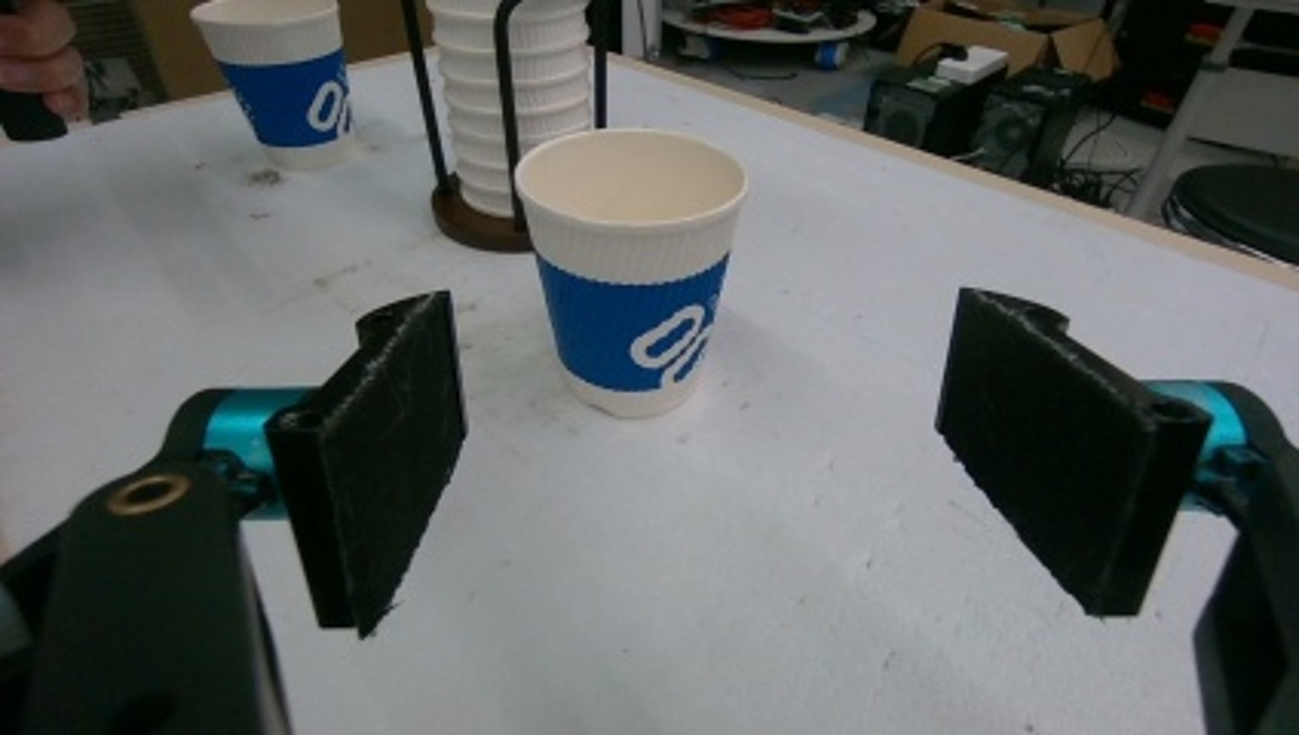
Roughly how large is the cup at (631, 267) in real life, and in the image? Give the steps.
Physical span ≈ 10.9 cm
Edges: (631, 130), (631, 414)
Span in the image = 414 - 130 = 284 px
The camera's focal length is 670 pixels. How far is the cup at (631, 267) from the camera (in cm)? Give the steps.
Depth = focal length × physical span / span in the image = 670 × 10.9 / 284 = 25.7 cm
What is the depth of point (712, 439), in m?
0.256
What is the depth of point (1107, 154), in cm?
210.9
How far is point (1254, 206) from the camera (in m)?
0.904
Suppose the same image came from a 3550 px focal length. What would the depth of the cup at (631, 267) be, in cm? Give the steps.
Depth = focal length × physical span / span in the image = 3550 × 10.9 / 284 = 136.2 cm
